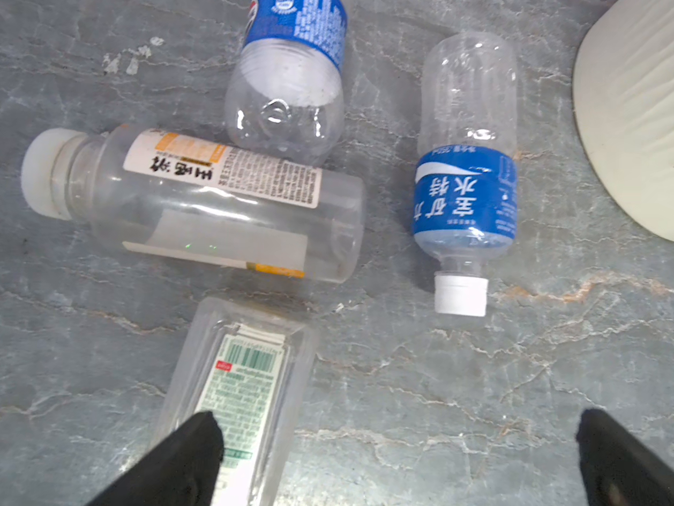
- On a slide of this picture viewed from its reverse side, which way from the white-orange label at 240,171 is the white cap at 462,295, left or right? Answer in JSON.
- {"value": "left"}
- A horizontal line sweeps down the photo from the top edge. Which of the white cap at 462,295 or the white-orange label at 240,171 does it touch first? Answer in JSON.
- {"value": "the white-orange label"}
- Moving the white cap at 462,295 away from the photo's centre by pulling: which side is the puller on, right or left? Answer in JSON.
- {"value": "right"}
